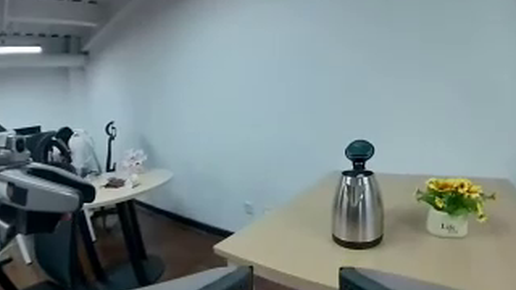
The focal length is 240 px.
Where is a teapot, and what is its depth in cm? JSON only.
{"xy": [357, 205], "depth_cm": 62.8}
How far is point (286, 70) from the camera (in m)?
1.60
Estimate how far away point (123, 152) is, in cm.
322.3
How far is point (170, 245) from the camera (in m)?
2.15
